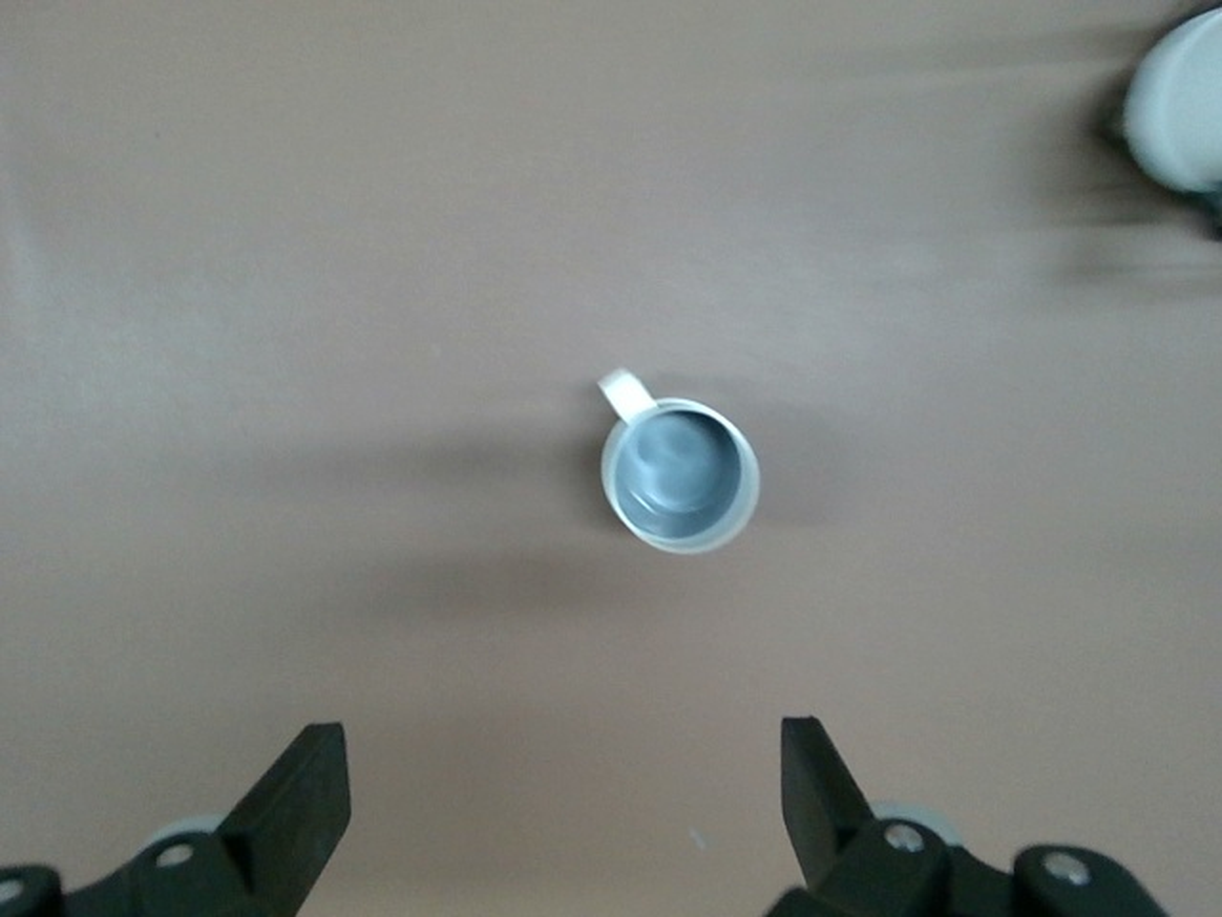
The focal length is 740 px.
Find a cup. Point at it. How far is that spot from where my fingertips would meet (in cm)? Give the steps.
Where the fingertips would meet: pixel (567, 730), depth ≈ 16.4 cm
Cup: pixel (680, 476), depth ≈ 49.6 cm
Ahead = object depth - fingertip depth = 49.6 - 16.4 = 33.2 cm
Right of the fingertips ≈ 5.4 cm
Down from the fingertips ≈ -5.0 cm
Distance = sqrt(ahead^2 + right^2 + down^2) = sqrt(33.2^2 + 5.4^2 + (-5.0)^2) = 34.0 cm
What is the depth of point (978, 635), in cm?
50.5
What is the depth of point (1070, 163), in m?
0.465
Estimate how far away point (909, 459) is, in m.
0.494
